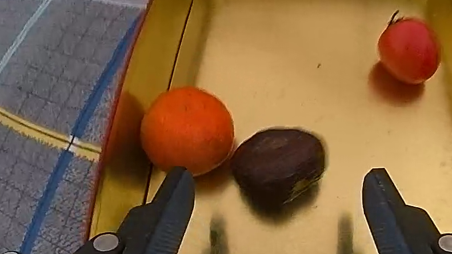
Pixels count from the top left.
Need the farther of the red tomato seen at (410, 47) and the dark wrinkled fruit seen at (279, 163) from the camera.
The red tomato
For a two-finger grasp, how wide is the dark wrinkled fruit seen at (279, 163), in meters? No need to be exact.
0.04 meters
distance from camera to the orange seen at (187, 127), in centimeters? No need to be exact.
13 centimeters
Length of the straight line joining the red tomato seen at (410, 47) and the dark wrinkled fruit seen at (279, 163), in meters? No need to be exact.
0.09 meters
